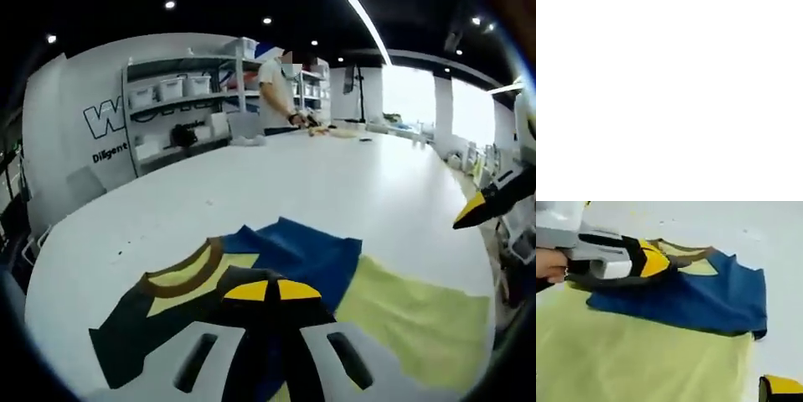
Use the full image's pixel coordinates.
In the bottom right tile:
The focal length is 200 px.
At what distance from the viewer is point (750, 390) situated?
19.8cm

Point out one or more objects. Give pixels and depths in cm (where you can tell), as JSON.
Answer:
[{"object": "garment", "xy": [698, 299], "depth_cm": 29.6}, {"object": "template", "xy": [604, 279]}]

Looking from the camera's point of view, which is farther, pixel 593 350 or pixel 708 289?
pixel 708 289

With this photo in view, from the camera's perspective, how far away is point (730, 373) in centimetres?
21.4

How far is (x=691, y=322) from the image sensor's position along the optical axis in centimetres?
27.0

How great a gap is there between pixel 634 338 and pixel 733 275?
19.1cm

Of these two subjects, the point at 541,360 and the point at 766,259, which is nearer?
the point at 541,360

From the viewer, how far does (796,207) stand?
0.616 m

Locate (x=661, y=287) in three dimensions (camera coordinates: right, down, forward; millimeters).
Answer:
(-12, -23, 320)

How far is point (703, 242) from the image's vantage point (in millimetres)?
429

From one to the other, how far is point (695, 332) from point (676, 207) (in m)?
0.502

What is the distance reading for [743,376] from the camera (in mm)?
210

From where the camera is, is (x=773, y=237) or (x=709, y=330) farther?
(x=773, y=237)

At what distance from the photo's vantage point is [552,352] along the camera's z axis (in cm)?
24.3

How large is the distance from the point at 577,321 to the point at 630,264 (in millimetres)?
150

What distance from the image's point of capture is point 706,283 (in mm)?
321

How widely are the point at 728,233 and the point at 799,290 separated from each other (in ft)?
0.750

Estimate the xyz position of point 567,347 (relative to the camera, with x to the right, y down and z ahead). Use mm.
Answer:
(-141, 68, 250)
